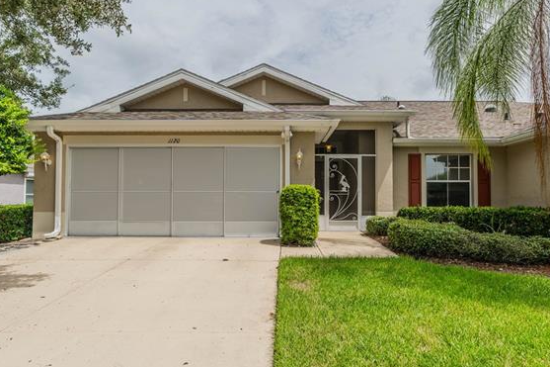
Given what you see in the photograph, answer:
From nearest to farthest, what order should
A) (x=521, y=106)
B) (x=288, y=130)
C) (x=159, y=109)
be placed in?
(x=288, y=130), (x=159, y=109), (x=521, y=106)

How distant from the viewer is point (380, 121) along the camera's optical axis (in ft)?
39.1

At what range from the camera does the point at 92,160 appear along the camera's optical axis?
10638mm

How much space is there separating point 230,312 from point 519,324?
10.9ft

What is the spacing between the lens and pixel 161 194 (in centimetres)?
1049

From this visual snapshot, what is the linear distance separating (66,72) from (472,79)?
1663 cm

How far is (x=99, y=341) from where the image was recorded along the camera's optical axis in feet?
12.5

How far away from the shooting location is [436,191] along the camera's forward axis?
508 inches

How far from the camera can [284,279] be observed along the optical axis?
226 inches

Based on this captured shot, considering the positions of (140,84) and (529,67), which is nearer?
(529,67)

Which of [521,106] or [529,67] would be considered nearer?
[529,67]

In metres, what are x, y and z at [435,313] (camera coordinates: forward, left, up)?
(4.19, -1.93, -1.55)

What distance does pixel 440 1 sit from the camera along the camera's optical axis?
738cm

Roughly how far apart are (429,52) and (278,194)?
500 centimetres

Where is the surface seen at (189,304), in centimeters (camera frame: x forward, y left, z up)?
(487, 114, -162)

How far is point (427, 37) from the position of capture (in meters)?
7.75

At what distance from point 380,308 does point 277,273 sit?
2209mm

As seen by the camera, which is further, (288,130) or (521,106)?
(521,106)

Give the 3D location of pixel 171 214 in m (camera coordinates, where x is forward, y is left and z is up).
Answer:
(10.44, 2.94, -0.88)

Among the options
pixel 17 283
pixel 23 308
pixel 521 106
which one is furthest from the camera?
pixel 521 106

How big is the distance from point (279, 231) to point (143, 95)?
627 centimetres

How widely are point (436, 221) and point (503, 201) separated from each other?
445 cm

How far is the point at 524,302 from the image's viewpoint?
179 inches
